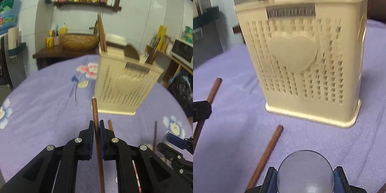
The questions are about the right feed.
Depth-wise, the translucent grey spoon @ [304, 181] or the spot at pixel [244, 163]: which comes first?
The translucent grey spoon @ [304, 181]
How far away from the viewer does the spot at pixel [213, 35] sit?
Around 985 mm
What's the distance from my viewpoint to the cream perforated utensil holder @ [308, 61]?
Around 203 mm
